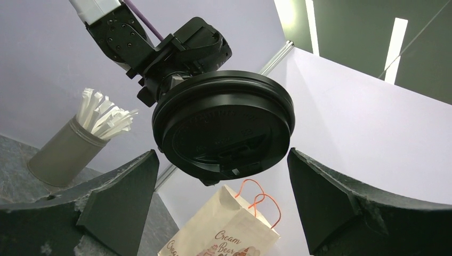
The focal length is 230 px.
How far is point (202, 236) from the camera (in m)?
0.585
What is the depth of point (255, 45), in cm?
97.3
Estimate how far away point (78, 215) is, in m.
0.068
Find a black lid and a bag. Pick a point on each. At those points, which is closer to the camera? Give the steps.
Black lid: pixel (223, 117), depth ≈ 12.3 cm
Bag: pixel (228, 230), depth ≈ 57.3 cm
Depths: 12.3 < 57.3
Answer: black lid
